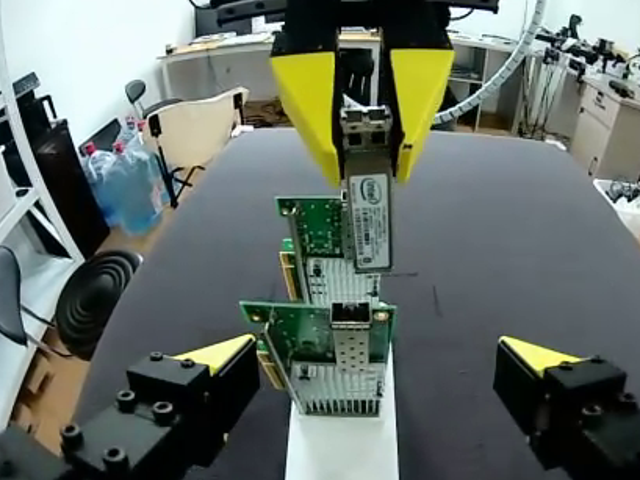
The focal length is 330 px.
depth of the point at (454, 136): 57.7 cm
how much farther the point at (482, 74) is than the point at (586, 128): 70.7 cm
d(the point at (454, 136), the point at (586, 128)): 163.3 cm
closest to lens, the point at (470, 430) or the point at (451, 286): the point at (470, 430)
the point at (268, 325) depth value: 13.5 cm
